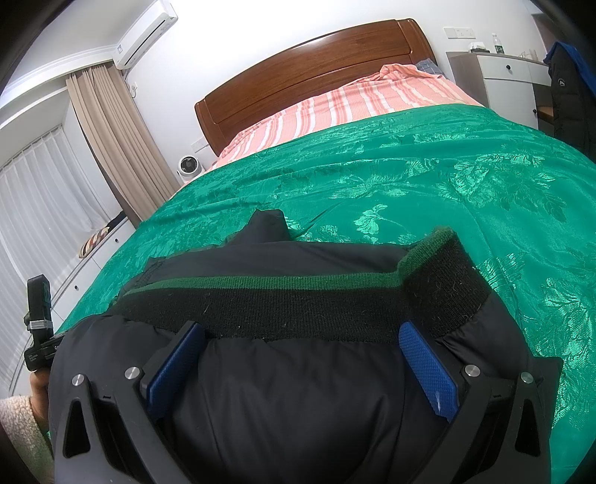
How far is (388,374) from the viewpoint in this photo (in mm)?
81

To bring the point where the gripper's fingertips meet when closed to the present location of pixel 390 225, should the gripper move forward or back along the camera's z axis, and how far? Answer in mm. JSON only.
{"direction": "forward", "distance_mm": 70}

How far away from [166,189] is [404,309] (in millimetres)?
2694

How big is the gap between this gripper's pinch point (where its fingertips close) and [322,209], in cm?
17.2

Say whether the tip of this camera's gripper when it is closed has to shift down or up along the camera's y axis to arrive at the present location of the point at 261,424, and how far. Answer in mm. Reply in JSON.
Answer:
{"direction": "down", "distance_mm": 27}

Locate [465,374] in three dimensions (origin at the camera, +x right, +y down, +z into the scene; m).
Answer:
(0.057, 0.043, 0.056)

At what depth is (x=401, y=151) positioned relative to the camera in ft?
1.040

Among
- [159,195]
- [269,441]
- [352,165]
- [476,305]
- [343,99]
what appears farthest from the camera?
[159,195]

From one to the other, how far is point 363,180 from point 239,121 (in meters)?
1.756

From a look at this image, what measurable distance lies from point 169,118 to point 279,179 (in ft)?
7.493

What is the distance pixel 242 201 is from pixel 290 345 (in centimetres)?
36.0

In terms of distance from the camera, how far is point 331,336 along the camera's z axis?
10.2 cm

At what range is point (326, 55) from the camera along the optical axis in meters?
1.150

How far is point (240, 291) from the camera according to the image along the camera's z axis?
108 mm

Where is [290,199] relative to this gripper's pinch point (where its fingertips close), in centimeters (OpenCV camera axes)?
(-1.4, -11.1, 21.2)

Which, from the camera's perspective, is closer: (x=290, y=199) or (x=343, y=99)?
(x=290, y=199)

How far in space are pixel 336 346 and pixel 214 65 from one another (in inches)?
87.29

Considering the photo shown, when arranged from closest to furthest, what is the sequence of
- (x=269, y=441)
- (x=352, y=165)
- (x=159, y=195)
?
(x=269, y=441), (x=352, y=165), (x=159, y=195)

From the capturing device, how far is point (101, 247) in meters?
1.605

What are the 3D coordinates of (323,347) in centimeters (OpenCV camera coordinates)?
(1.1, 4.4, 9.9)

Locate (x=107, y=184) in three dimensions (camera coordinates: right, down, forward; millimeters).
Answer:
(-1941, -663, 1674)

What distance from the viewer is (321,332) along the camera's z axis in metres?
0.103

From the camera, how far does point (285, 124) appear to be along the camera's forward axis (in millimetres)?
1188

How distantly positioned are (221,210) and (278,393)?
16.70 inches

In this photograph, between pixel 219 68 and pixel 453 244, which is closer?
pixel 453 244

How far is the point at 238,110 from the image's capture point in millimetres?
1593

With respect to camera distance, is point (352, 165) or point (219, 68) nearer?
point (352, 165)
